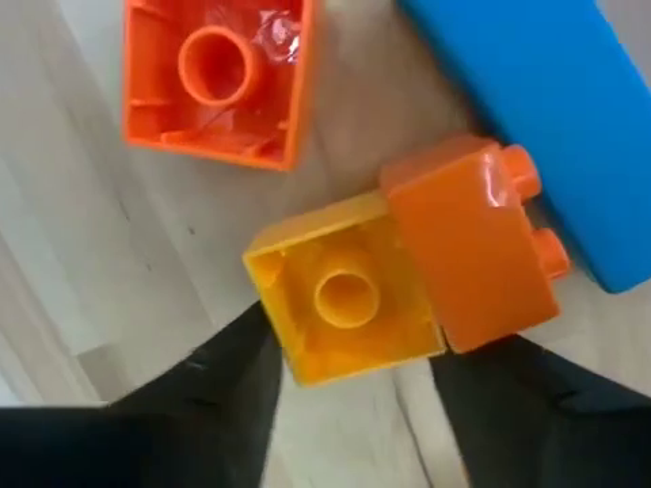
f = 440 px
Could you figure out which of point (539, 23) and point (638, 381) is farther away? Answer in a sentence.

Looking at point (539, 23) and point (638, 381), the one further back is point (638, 381).

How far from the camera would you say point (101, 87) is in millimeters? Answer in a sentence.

From where the picture was taken, point (101, 87) is about 100 millimeters away.

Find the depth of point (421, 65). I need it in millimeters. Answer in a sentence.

The range from the camera to point (421, 65) is 91 millimeters.

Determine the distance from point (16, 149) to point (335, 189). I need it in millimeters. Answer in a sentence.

Measured in 3D, the distance from point (16, 149) to point (335, 189) is 79 millimeters.

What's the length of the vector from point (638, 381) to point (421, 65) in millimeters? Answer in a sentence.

From point (638, 381) to point (421, 65) it is 93 millimeters.

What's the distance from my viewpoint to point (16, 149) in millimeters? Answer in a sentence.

Point (16, 149) lies at roughly 107 millimeters from the camera.

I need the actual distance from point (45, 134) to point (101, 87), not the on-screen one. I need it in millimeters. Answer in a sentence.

Measured in 3D, the distance from point (45, 134) to point (101, 87) is 19 millimeters.

